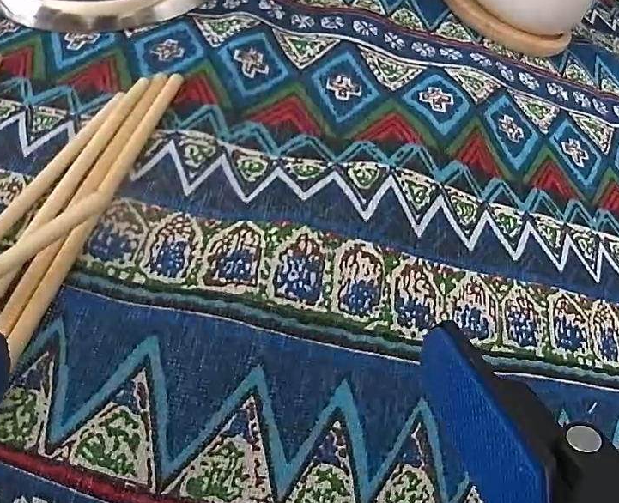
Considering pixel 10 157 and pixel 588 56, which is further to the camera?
pixel 588 56

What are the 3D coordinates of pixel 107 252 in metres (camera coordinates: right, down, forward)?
(-0.056, 0.001, 0.140)

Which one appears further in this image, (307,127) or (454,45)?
(454,45)

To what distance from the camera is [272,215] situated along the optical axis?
0.521ft

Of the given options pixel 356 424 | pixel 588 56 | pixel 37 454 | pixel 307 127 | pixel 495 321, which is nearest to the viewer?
pixel 37 454

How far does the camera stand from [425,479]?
12.5cm

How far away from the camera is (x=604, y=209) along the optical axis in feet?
0.642

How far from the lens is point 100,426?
0.114 m

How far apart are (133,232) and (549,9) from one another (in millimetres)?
225

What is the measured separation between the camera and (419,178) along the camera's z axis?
0.590ft

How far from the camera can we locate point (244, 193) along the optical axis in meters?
0.161

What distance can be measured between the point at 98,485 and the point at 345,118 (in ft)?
0.481

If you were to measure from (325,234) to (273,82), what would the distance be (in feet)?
0.234

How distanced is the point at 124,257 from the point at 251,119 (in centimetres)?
7.0

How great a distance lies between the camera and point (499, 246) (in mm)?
172

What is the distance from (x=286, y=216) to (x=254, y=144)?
0.031 meters

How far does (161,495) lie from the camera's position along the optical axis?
0.360 ft

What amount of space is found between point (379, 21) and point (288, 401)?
0.180m

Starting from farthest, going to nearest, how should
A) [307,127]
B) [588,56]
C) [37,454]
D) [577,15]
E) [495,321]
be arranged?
1. [588,56]
2. [577,15]
3. [307,127]
4. [495,321]
5. [37,454]

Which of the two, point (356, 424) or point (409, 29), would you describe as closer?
point (356, 424)

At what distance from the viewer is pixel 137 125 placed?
0.538 feet

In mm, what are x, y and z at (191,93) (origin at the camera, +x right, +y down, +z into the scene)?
(-42, -57, 181)

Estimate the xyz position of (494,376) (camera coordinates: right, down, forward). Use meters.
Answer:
(0.036, 0.025, 0.097)
